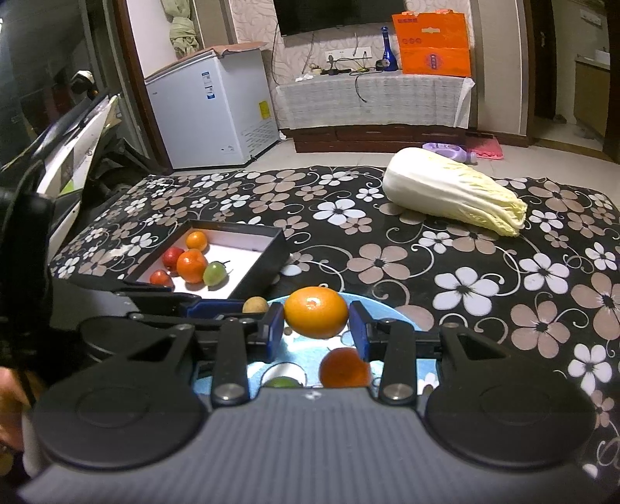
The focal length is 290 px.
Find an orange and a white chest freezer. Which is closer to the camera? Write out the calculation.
Orange: at (316, 312), depth ≈ 14.3 cm
White chest freezer: at (213, 113), depth ≈ 175.3 cm
Comparison: 14.3 < 175.3
Closer to the camera: orange
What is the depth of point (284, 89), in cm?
169.7
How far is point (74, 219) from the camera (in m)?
0.904
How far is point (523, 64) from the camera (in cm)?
126.3
